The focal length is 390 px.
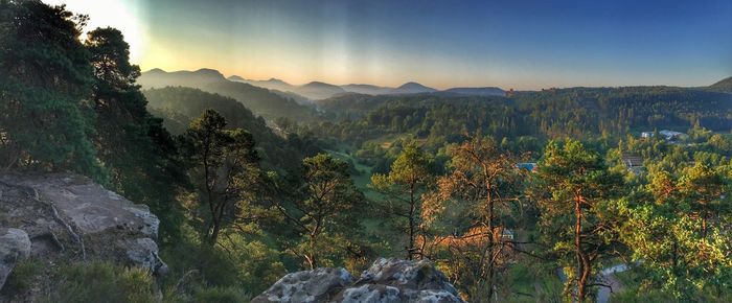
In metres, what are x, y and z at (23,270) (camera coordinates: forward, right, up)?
(6.22, -5.45, -1.89)

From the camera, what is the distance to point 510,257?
15.9 metres

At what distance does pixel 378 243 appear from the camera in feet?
82.9

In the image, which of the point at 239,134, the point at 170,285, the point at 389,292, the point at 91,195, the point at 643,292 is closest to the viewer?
the point at 389,292

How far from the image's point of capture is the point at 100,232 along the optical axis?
880 cm

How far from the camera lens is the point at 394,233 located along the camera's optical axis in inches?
971

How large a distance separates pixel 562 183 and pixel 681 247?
5.53 meters

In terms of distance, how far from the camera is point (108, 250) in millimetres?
8398

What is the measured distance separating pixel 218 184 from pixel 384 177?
9.61 metres

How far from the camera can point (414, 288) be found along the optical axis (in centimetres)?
690

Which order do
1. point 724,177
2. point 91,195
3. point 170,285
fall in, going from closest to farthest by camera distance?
1. point 170,285
2. point 91,195
3. point 724,177

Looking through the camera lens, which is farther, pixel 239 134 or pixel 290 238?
pixel 290 238

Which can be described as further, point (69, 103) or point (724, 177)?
point (724, 177)

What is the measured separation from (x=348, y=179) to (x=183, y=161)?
8809 millimetres

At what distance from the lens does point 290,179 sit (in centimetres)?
2311

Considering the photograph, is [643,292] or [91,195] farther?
[643,292]

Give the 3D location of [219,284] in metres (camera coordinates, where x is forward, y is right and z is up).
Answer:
(14.55, -5.46, -4.96)

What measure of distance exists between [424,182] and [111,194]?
14.9 meters

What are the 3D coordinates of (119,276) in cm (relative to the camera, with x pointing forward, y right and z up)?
(668, -420, -213)

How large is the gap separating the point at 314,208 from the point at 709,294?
17602 millimetres

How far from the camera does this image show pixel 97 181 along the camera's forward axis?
1283 centimetres

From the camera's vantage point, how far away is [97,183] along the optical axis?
39.9 feet

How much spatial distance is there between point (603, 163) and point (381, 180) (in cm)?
1154
